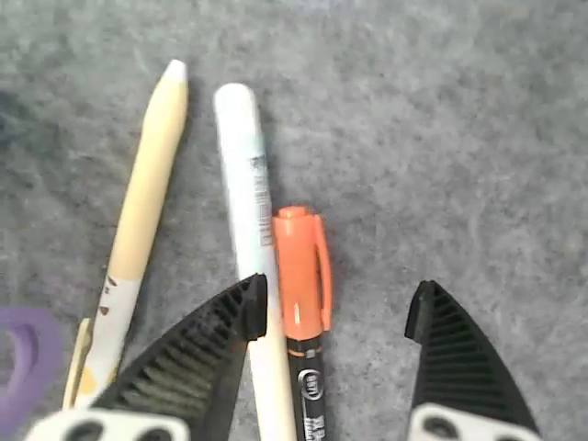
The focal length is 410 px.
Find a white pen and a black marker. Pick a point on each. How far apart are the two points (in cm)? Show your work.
White pen: at (242, 175), depth ≈ 12.8 cm
Black marker: at (309, 401), depth ≈ 13.5 cm
Difference across the image ≈ 7.6 cm
Depth difference = 13.5 − 12.8 = 0.7 cm
Total distance = √(difference across the image² + depth difference²) = √(7.6² + 0.7²) = 7.6 cm
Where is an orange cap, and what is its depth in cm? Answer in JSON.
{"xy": [303, 265], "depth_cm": 12.8}
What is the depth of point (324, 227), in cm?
13.7
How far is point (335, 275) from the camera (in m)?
0.139
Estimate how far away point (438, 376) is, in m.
0.088
